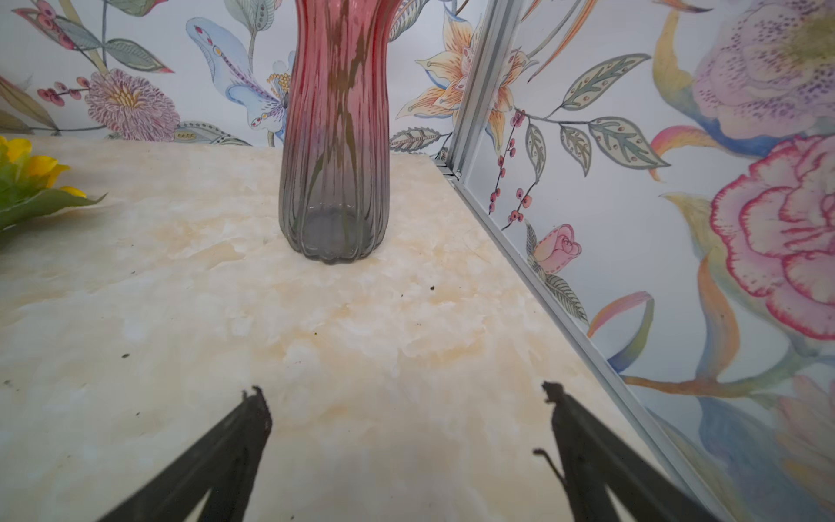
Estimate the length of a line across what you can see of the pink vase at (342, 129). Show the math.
Physical size ~ 7.9 cm
Endpoints: (286, 126), (388, 132)
Apparent size = sqrt((388 - 286)**2 + (132 - 126)**2) = 102 px
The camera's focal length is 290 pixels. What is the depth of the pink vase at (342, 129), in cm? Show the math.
Distance from the camera = focal length * physical size / apparent size = 290 * 7.9 / 102 = 22.5 cm
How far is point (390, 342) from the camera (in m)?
0.225
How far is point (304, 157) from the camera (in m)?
0.230
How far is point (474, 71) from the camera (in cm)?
45.7
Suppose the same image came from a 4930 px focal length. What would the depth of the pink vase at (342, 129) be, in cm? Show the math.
Distance from the camera = focal length * physical size / apparent size = 4930 * 7.9 / 102 = 381.8 cm
